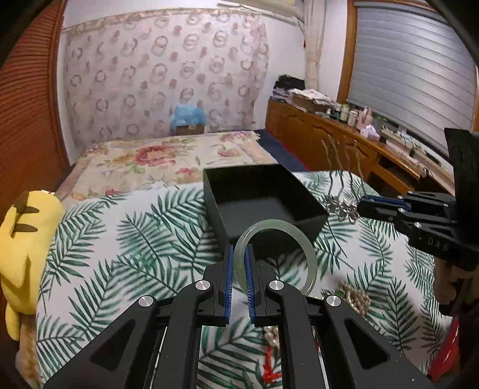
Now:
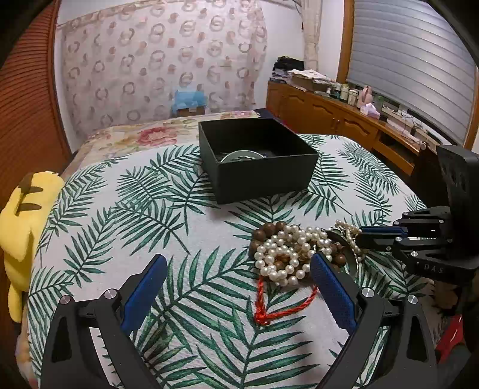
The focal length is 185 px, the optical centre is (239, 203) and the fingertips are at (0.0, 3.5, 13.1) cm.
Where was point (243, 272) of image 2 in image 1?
[252, 339]
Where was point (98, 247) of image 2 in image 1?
[105, 306]
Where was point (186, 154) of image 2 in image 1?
[190, 200]
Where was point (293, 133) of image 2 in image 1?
[302, 185]
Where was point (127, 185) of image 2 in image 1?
[128, 236]
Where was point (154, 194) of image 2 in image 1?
[158, 250]
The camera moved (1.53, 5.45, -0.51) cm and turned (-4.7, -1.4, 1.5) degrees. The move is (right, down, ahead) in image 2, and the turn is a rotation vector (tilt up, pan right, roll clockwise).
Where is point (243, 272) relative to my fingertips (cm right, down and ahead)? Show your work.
Match in image 1: (252, 339)
Lens distortion: too large to triangulate
Estimated depth ≈ 15.2 cm
Right of the camera ≈ 0.4 cm
Down from the camera ≈ 6.0 cm
From the fingertips = (right, down, depth) − fingertips = (0.4, 6.0, 15.2) − (0.0, 3.5, 13.1) = (0.4, 2.5, 2.1) cm
Between the fingers? no
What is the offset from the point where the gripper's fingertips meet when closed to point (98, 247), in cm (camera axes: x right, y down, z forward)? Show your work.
Match in image 1: (105, 306)
Lens distortion: too large to triangulate
Estimated depth ≈ 15.2 cm
Right of the camera ≈ -15.1 cm
Down from the camera ≈ 4.7 cm
From the fingertips = (right, down, depth) − fingertips = (-15.1, 4.7, 15.2) − (0.0, 3.5, 13.1) = (-15.1, 1.2, 2.1) cm
Between the fingers? no
